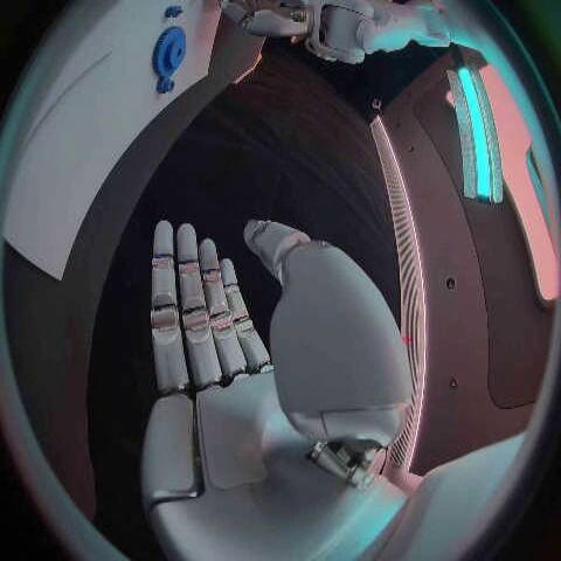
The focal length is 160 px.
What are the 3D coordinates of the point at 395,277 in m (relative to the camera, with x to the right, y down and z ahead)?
(1.003, -0.022, 1.103)

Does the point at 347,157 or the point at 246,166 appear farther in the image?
the point at 347,157

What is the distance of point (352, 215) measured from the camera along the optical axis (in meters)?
1.00

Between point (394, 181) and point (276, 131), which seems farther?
point (394, 181)

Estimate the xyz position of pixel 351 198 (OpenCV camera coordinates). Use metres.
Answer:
(0.557, -0.493, 1.035)

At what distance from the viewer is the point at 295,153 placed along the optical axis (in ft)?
2.92

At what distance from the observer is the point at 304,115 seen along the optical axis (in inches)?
41.56

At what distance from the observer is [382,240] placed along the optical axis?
1111 mm

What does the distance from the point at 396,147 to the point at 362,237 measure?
1531 millimetres

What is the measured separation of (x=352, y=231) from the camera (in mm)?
963

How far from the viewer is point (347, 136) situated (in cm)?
127.3

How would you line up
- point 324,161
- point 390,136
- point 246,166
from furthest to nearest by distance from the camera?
point 390,136
point 324,161
point 246,166

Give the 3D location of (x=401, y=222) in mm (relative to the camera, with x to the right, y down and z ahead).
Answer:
(1241, -463, 1231)

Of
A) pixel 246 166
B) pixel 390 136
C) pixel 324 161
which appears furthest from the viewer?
pixel 390 136

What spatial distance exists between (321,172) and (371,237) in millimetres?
529

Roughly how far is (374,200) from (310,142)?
0.71 m

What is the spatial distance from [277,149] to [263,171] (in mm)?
205

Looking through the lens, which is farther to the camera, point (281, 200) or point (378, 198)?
point (378, 198)

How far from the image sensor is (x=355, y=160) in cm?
120.5

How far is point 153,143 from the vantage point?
178 mm

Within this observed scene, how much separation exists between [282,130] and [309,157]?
0.24 metres

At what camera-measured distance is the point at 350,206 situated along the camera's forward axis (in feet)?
3.30

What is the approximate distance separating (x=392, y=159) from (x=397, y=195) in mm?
506
